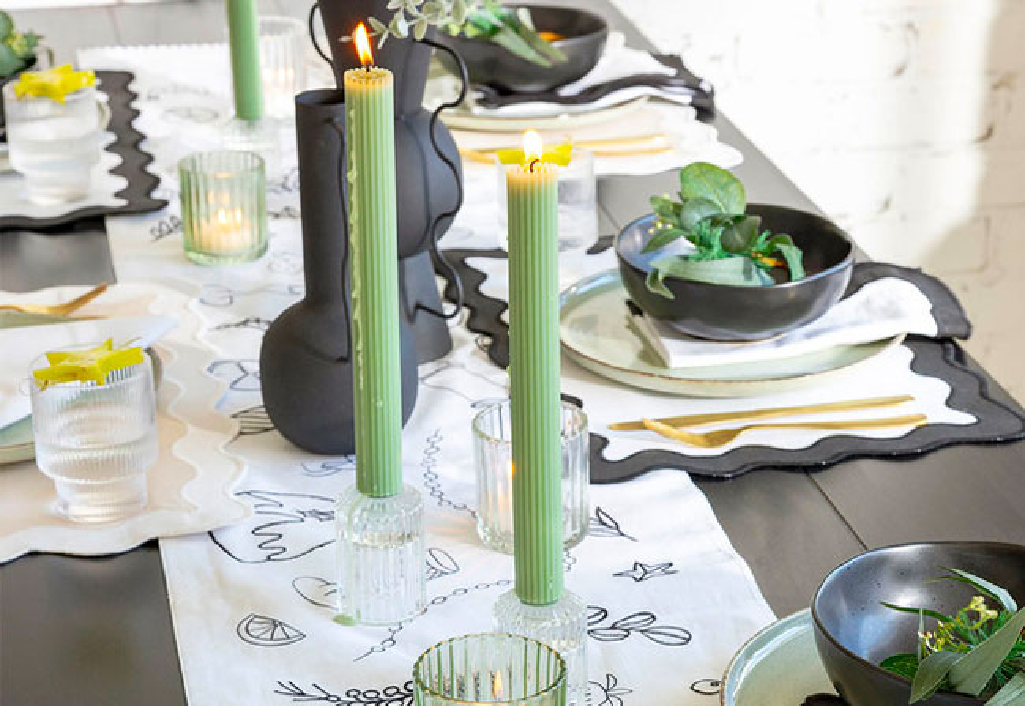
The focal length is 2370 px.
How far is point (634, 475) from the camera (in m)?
1.601
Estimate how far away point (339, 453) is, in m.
1.637
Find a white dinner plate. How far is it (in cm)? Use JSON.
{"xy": [642, 367], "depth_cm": 173.3}
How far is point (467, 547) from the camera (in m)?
1.532
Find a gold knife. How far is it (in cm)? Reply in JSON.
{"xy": [767, 413], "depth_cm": 167.1}
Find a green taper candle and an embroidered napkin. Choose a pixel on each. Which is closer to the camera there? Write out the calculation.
Green taper candle: pixel (535, 377), depth ≈ 126.5 cm
Embroidered napkin: pixel (827, 331), depth ≈ 175.0 cm
Depths: 126.5 < 175.0
Closer to the camera: green taper candle
